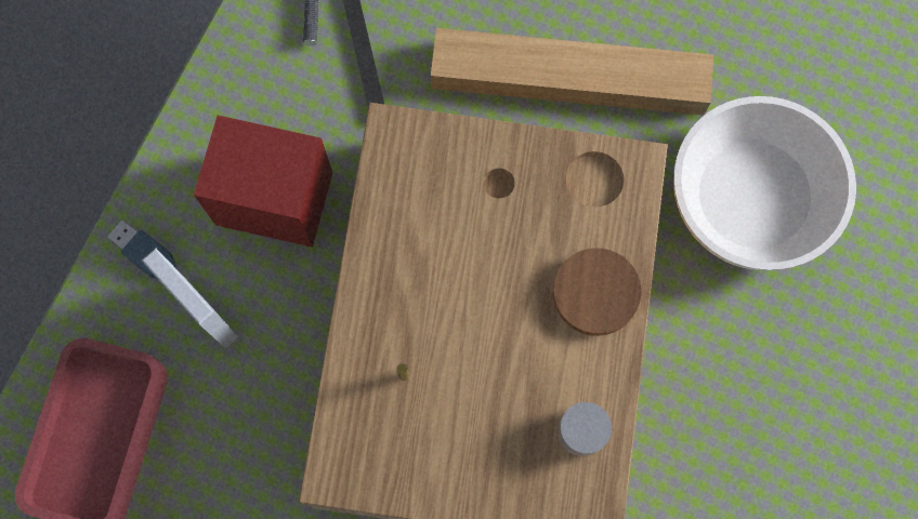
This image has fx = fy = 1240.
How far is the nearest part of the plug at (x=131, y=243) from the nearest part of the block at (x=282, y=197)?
3 cm

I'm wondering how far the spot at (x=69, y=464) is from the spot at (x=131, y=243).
12 cm

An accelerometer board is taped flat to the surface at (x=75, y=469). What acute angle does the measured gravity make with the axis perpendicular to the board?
0°

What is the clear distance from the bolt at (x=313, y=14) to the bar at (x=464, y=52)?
7 cm

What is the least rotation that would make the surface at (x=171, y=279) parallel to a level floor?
0°

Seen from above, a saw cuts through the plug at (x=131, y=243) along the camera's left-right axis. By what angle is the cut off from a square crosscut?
52°

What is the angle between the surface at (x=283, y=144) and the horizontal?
0°

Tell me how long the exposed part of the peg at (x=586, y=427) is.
2 cm

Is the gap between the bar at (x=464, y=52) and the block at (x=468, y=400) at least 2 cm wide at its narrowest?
yes

